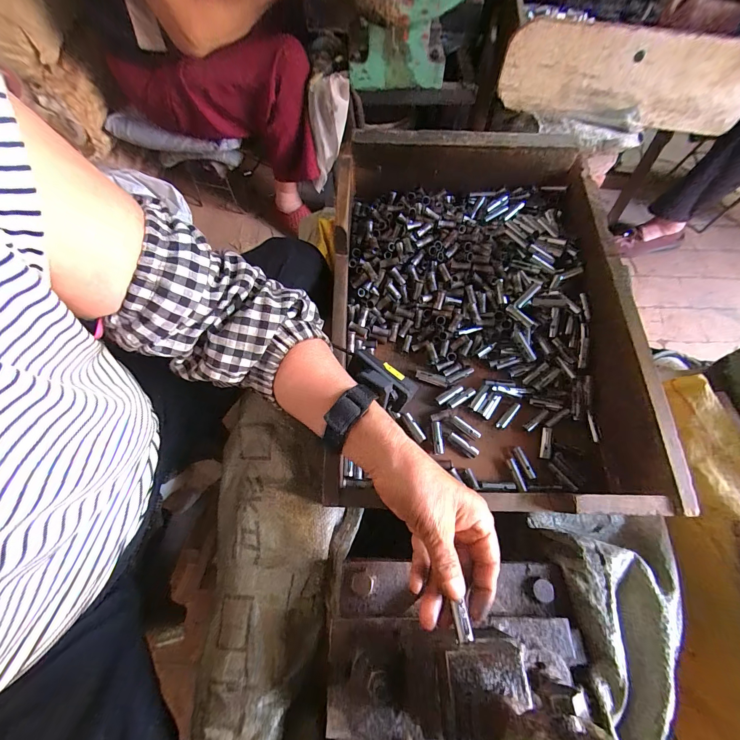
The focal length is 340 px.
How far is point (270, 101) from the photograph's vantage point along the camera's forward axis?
2.556 feet

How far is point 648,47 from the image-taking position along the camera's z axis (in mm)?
662

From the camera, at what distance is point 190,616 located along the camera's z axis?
64.5 centimetres

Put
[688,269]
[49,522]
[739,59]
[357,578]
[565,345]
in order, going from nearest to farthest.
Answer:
[49,522] → [357,578] → [565,345] → [739,59] → [688,269]

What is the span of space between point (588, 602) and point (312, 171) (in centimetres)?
102.9

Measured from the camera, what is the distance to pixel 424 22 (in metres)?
0.691

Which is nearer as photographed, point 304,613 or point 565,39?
point 304,613

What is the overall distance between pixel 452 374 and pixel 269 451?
9.52 inches

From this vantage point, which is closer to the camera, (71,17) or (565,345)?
(565,345)

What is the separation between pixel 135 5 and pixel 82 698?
42.27 inches

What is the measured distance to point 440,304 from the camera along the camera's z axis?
428mm

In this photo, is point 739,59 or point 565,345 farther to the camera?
point 739,59

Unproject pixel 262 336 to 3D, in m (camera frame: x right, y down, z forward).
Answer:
(-0.095, -0.030, 0.298)

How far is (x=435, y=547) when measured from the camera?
0.830 feet

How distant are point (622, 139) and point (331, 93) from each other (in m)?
0.671

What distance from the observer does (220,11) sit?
2.218 feet

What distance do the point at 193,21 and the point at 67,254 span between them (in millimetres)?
769

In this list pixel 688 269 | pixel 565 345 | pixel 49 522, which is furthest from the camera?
pixel 688 269

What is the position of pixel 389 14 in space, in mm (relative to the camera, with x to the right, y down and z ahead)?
(38, -672, 635)

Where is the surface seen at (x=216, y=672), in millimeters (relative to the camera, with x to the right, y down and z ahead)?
(-141, 277, 308)

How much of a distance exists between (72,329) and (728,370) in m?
0.734

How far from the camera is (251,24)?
29.38 inches

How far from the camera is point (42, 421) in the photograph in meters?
0.210
